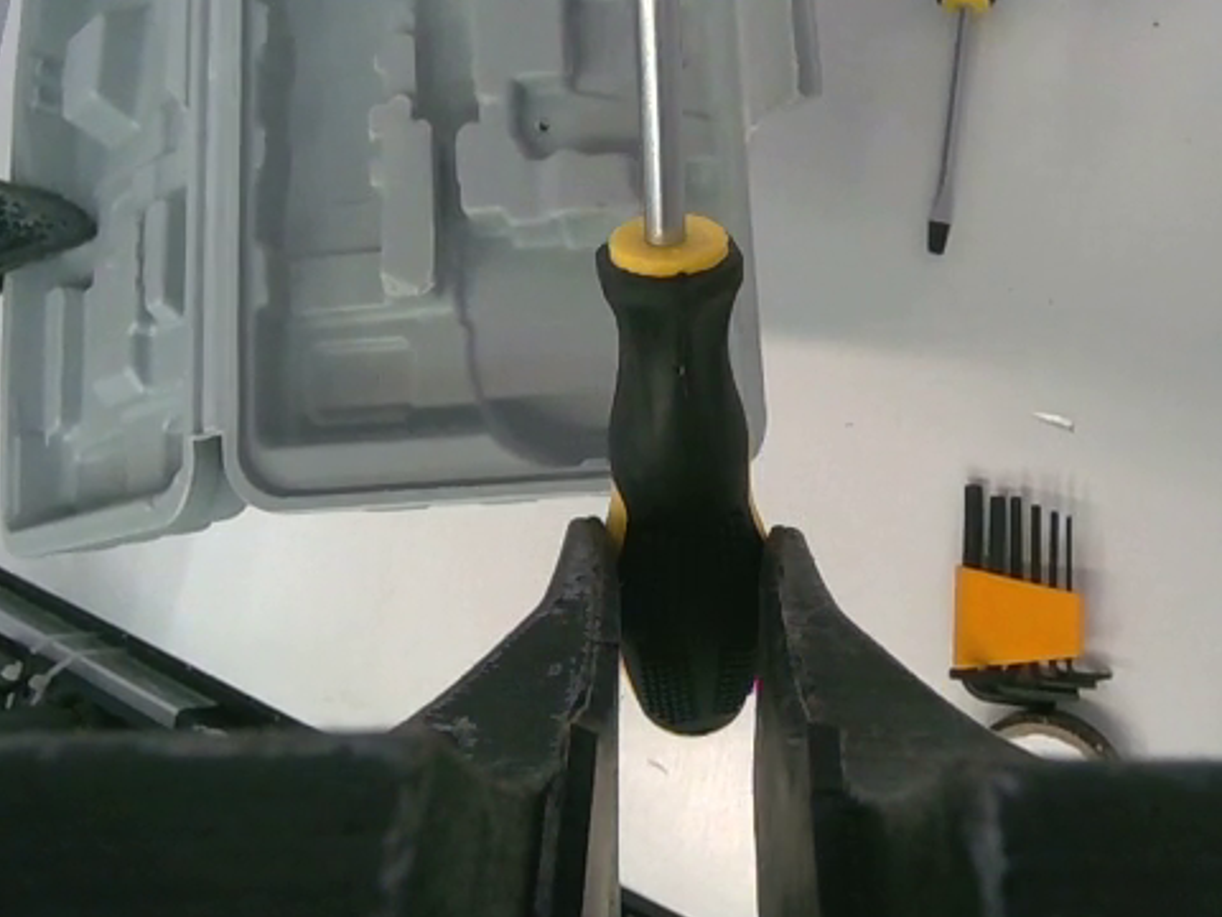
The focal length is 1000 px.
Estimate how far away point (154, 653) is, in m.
0.47
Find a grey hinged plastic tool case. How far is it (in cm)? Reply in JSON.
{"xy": [327, 49], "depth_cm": 23.1}
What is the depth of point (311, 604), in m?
0.41
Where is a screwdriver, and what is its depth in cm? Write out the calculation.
Position in the image: (683, 520)
Endpoints: (601, 281), (741, 270)
Span in the image = sqrt((741 - 601)**2 + (281 - 270)**2) = 140 px
Real span ~ 1.7 cm
Distance from the camera = focal length * real span / span in the image = 1000 * 1.7 / 140 = 12.1 cm
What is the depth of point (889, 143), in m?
0.31
